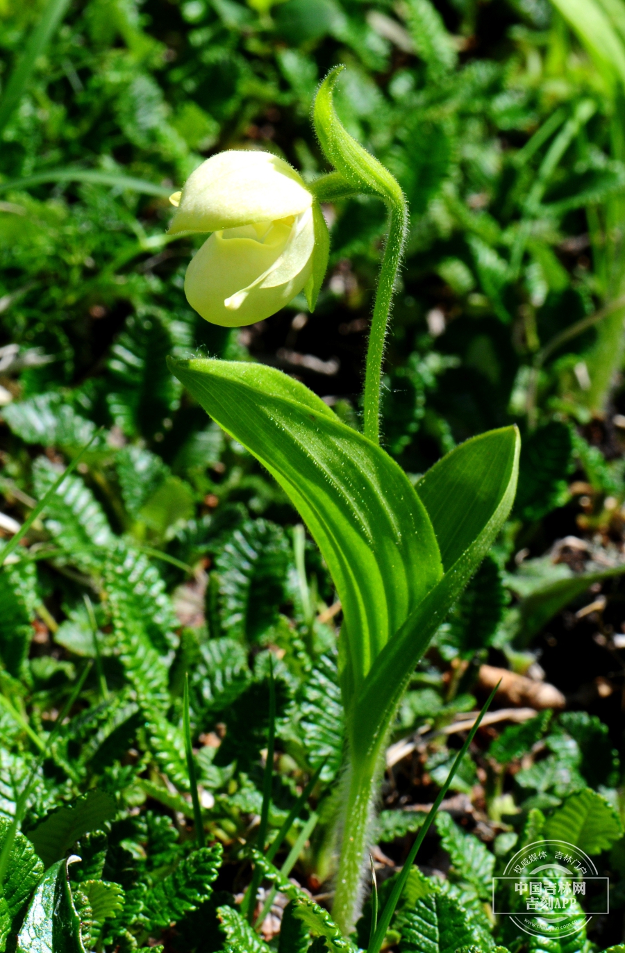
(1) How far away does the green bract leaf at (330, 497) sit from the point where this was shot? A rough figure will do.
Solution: 9 inches
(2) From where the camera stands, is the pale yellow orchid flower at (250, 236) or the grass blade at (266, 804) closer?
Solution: The pale yellow orchid flower
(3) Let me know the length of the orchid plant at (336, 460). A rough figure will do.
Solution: 6 inches
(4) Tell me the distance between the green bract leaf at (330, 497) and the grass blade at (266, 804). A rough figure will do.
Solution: 3 inches
